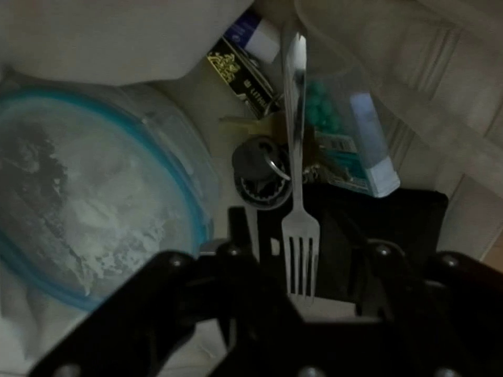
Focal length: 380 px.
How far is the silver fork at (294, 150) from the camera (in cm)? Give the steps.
Physical span ≈ 18.2 cm
Endpoints: (285, 24), (305, 296)
Apparent span = √((305 - 285)² + (296 - 24)²) = 273 px
Depth = focal length · physical span / apparent span = 380 · 18.2 / 273 = 25.3 cm
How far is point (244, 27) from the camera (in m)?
0.216
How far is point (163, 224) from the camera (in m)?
0.224
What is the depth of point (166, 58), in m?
0.169
